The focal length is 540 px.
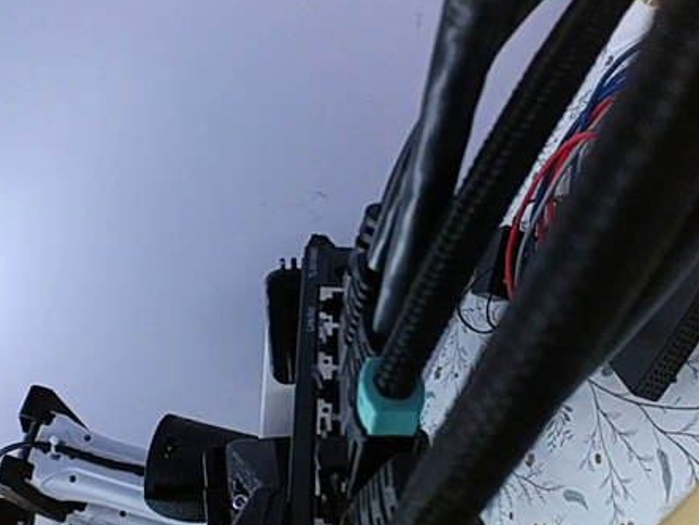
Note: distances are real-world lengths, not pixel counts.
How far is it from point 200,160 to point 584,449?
19.91 inches

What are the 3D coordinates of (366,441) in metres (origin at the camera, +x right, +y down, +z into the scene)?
(0.003, 0.027, 0.079)

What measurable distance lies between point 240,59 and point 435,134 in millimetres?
590

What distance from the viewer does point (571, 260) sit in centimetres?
3.8

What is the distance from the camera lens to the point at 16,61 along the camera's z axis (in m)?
0.551

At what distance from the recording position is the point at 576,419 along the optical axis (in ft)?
1.231

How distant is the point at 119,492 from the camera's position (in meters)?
0.341

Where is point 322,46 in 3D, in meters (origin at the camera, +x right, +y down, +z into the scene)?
(-0.032, -0.254, 0.603)

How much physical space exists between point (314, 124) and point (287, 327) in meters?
0.439

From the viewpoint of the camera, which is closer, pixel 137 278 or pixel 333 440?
pixel 333 440

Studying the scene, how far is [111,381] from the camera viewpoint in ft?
2.199

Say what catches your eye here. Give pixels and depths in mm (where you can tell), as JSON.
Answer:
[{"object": "cord", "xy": [474, 168]}, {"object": "teal-booted plug", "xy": [384, 405], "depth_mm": 76}]

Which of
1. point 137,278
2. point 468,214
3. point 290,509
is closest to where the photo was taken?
point 468,214

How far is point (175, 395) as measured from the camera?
0.686m

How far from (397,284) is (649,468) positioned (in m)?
0.309

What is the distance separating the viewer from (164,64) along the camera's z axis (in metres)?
0.582

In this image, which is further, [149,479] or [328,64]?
[328,64]

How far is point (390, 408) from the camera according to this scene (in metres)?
0.076
